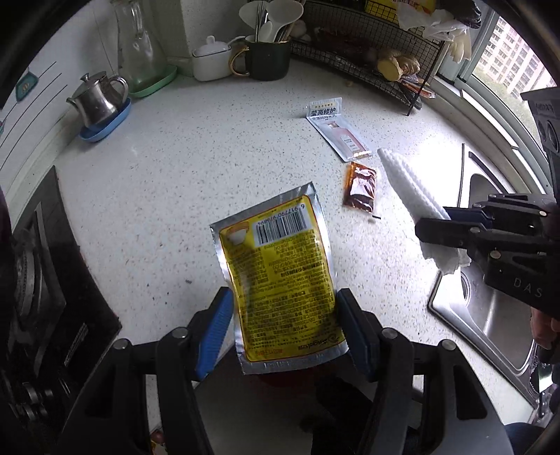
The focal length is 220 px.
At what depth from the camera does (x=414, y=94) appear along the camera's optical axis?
0.285 metres

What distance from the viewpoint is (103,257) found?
193 millimetres

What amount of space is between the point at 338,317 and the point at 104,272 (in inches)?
9.92

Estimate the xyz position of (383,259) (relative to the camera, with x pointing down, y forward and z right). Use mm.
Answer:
(26, 214, 109)

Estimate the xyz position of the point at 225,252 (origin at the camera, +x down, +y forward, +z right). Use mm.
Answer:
(10, 119, -32)

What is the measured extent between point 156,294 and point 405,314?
0.259 meters

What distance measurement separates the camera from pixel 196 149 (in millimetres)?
256

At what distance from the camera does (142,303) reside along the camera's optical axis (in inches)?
7.11

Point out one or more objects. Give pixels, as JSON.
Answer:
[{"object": "steel sink", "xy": [490, 314]}]

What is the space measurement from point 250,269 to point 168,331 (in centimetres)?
13.4

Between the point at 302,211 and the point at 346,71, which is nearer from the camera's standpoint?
the point at 302,211

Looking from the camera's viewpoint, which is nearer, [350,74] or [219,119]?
[219,119]

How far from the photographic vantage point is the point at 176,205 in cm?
22.4

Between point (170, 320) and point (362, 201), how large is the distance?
0.243m

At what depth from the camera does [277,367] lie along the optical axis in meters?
0.102

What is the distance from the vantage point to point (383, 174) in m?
0.259

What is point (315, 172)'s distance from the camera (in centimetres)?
25.1

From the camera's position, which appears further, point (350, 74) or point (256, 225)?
point (350, 74)
